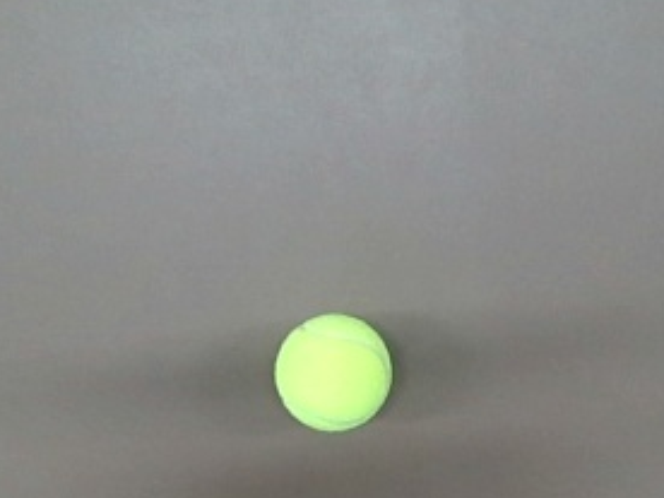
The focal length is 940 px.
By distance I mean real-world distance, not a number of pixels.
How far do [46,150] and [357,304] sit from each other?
202 millimetres

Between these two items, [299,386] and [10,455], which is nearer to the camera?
[299,386]

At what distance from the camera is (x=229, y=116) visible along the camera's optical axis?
546 mm

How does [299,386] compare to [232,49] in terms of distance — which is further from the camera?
[232,49]

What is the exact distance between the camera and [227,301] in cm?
55.6

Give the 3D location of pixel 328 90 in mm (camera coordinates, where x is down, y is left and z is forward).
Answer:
(-90, 2, 543)

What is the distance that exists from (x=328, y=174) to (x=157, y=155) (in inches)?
3.93

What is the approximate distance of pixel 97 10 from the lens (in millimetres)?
542

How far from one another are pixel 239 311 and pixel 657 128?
0.265 metres

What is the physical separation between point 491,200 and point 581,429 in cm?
14.9

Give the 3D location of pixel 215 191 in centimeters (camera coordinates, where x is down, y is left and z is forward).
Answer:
(-3.3, 6.8, 55.0)

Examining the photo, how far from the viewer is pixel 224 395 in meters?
0.562

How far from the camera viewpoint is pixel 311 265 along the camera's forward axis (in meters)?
0.553

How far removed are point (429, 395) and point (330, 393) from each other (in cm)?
10.3

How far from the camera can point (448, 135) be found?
1.784 ft

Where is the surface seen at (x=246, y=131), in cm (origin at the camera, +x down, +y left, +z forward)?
(-6.7, 4.9, 54.6)

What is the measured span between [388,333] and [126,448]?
0.177m

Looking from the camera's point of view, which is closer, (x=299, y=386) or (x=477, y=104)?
(x=299, y=386)

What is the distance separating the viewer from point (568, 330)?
1.814 ft

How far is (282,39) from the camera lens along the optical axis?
54.1cm

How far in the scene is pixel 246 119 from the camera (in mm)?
546
